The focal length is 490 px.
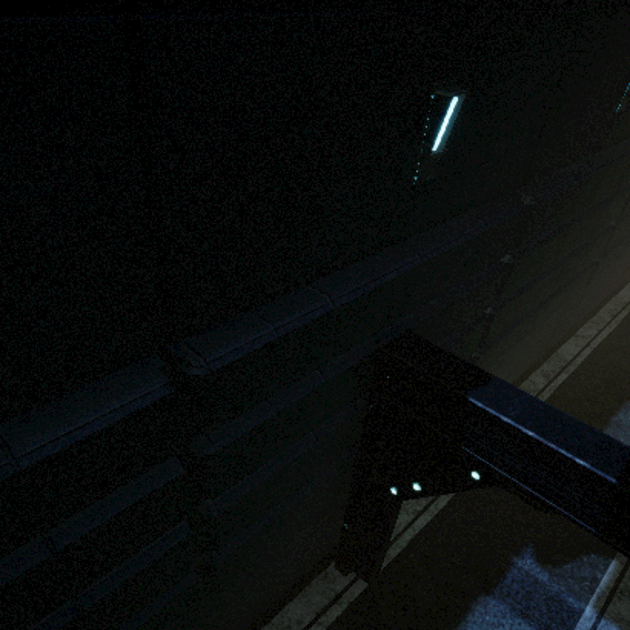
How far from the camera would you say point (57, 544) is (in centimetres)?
342

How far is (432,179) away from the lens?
18.3 ft

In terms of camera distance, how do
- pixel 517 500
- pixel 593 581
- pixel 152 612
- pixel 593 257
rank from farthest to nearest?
pixel 593 257, pixel 517 500, pixel 593 581, pixel 152 612

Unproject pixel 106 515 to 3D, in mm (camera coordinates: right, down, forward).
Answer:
(-1671, 1610, 3672)

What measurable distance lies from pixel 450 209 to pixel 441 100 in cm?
161

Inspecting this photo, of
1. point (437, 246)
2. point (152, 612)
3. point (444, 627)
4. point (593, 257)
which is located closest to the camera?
point (152, 612)

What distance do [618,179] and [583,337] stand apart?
6.52 meters

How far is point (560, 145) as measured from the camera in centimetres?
796

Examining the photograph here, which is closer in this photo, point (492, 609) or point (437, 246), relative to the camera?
point (437, 246)

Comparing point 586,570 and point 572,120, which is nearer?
point 572,120

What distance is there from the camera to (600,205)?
35.0 feet

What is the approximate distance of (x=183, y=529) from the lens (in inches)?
182

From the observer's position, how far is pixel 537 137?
23.6ft

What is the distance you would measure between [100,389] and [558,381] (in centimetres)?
1316

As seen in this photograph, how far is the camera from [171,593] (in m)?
4.93

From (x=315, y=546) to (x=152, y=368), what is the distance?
5.73 m

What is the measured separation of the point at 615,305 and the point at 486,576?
12.4m

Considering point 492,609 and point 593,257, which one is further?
point 593,257

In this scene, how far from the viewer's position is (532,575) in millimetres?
8793

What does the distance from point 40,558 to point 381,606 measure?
648cm

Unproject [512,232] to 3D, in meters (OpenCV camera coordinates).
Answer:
(2.82, -1.14, 7.53)

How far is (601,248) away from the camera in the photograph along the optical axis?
41.1 feet

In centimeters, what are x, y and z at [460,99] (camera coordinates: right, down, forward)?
(136, -202, 505)
